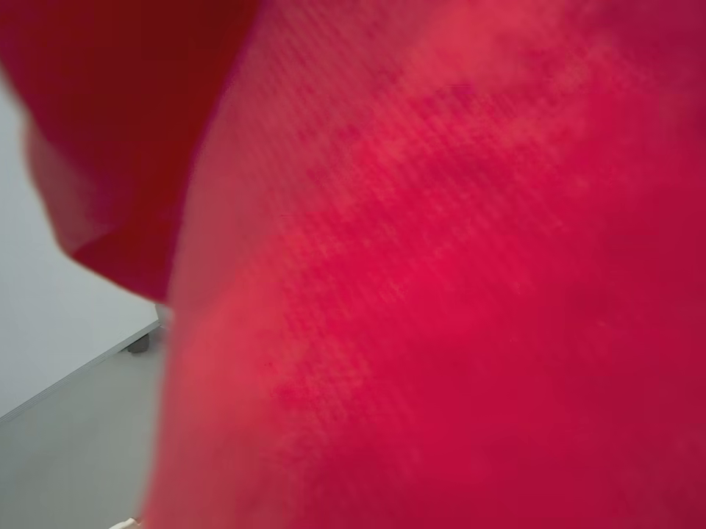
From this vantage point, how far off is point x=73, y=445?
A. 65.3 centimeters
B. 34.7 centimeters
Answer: A. 65.3 centimeters
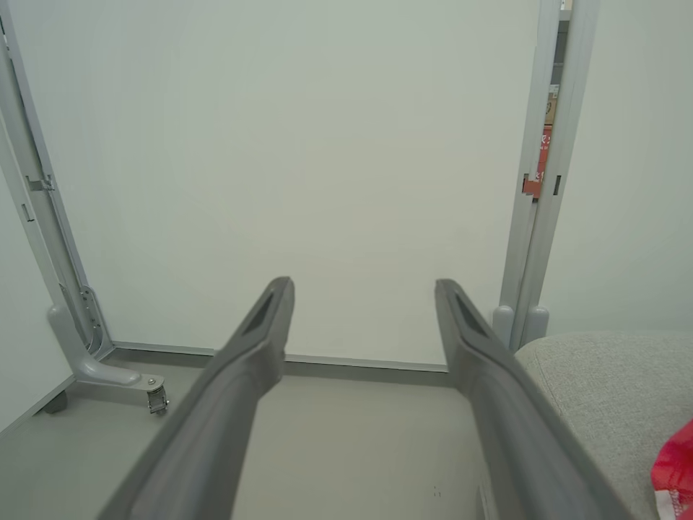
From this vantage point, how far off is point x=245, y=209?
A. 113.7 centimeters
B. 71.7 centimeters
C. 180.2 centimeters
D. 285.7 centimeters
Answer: B. 71.7 centimeters
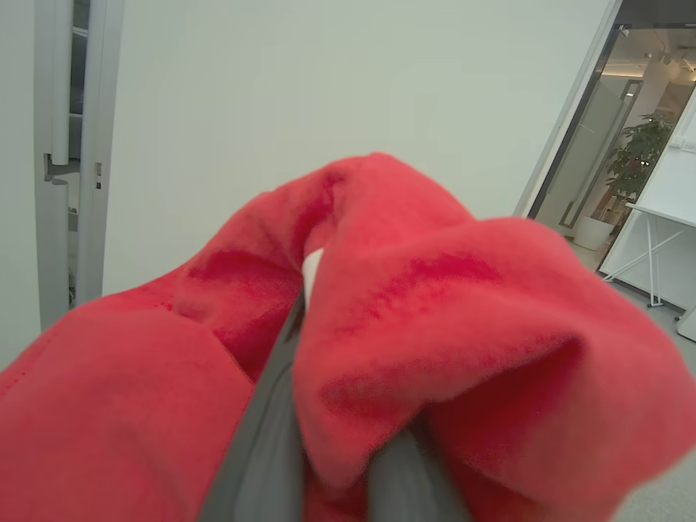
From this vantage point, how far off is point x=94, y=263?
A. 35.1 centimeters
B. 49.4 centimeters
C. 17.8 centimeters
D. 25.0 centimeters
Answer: B. 49.4 centimeters
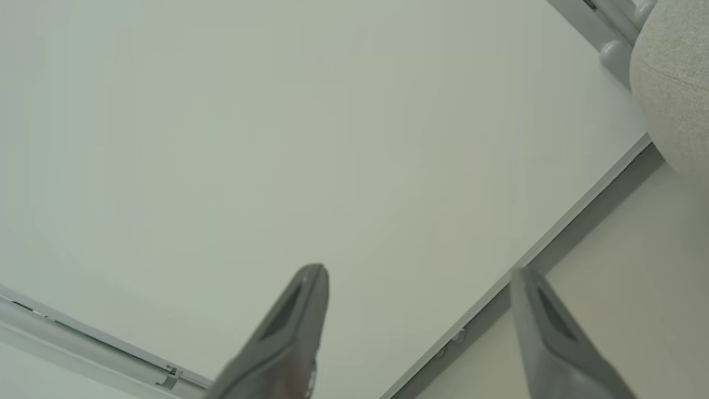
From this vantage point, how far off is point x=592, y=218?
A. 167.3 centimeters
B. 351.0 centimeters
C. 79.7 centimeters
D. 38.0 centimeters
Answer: C. 79.7 centimeters
